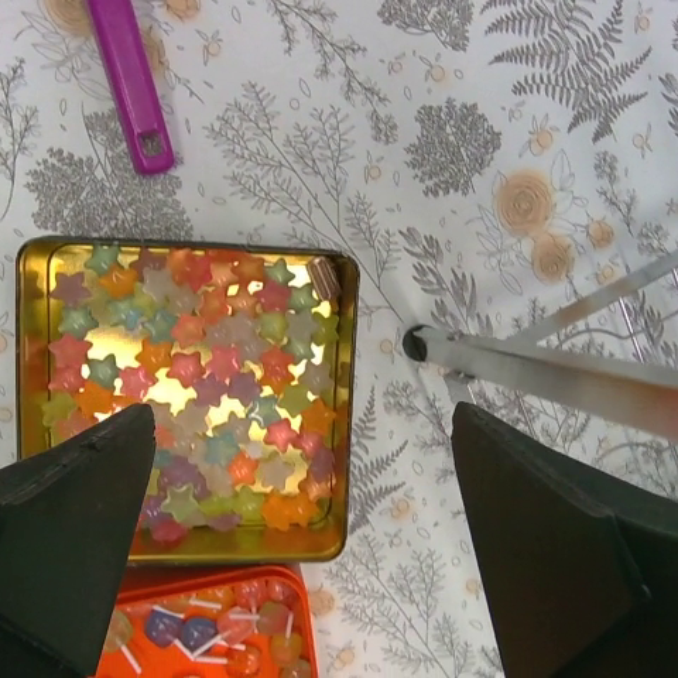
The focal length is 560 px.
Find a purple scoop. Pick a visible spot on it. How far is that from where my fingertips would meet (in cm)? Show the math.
Where the fingertips would meet: pixel (303, 416), depth ≈ 14.9 cm
Purple scoop: pixel (115, 21), depth ≈ 27.7 cm
Ahead = object depth - fingertip depth = 27.7 - 14.9 = 12.8 cm
Right of the fingertips ≈ -9.6 cm
Down from the fingertips ≈ -18.2 cm
Straight-line distance = √(ahead² + right² + down²) = √(12.8² + (-9.6)² + (-18.2)²) = 24.2 cm
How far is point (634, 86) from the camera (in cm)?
35.6
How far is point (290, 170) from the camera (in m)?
0.330
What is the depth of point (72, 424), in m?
0.316
